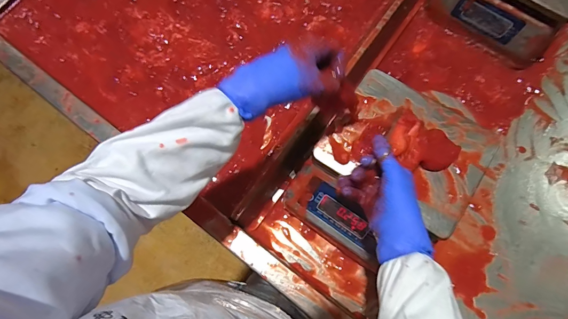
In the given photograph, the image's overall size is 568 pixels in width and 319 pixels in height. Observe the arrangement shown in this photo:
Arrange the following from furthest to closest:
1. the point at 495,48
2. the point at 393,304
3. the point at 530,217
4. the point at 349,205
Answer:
the point at 495,48 > the point at 530,217 > the point at 349,205 > the point at 393,304

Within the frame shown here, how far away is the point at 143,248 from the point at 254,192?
3.166 ft

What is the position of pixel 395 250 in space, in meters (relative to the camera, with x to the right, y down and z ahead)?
(0.123, 0.102, 0.368)

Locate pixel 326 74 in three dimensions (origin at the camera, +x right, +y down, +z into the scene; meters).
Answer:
(0.050, -0.102, 0.395)

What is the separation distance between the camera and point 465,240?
1.875 feet

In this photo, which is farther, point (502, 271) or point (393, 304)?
point (502, 271)

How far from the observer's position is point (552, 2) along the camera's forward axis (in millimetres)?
576

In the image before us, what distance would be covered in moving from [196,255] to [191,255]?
0.019 metres

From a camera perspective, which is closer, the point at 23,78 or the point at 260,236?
the point at 260,236

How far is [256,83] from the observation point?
35.0 cm

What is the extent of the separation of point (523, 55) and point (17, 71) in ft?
3.263

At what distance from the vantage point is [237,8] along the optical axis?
27.34 inches

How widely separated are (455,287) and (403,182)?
0.281 meters

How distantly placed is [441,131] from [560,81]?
0.368 metres

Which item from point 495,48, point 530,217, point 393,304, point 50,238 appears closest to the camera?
point 50,238

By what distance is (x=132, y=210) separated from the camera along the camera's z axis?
0.316 metres

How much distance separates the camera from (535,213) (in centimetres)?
57.9

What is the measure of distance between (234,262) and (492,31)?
1095 mm

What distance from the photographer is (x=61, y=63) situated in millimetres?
661

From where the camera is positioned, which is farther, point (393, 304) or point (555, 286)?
point (555, 286)

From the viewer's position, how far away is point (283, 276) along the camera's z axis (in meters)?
0.516

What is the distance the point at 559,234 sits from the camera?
1.896 feet

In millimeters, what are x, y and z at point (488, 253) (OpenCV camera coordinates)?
(345, 159, 566)
